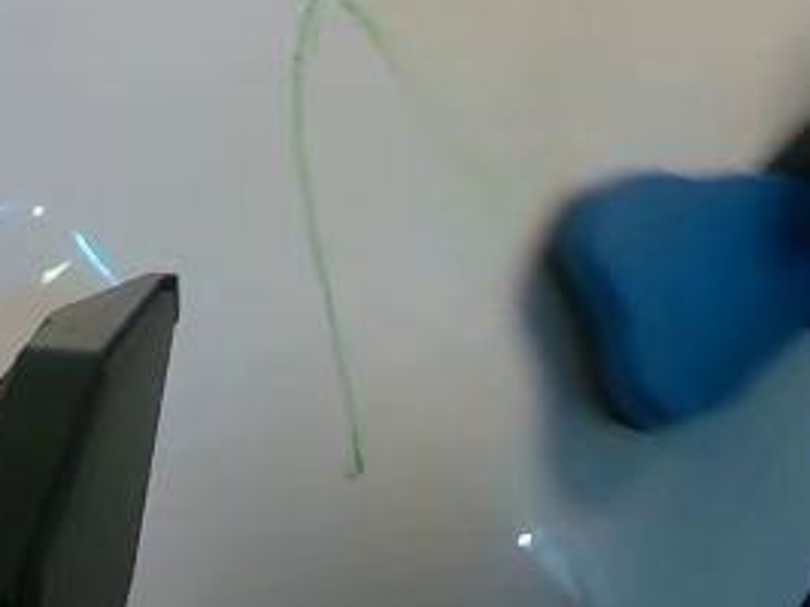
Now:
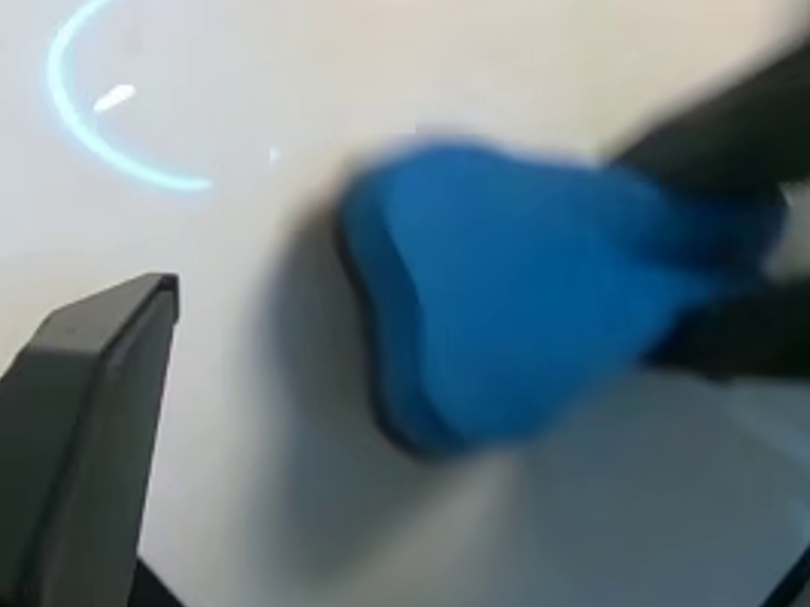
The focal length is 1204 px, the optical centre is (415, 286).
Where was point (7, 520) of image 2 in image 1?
on the gripper
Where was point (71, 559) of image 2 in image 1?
on the gripper
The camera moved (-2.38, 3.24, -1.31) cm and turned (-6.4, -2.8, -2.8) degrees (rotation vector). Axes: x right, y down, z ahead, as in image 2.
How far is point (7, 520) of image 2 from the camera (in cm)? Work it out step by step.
Match in image 1: it moves with the camera, so can't triangulate
Depth by eye ≈ 8.2 cm
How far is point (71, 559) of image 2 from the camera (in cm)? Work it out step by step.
Match in image 1: it moves with the camera, so can't triangulate
Depth by eye ≈ 8.7 cm
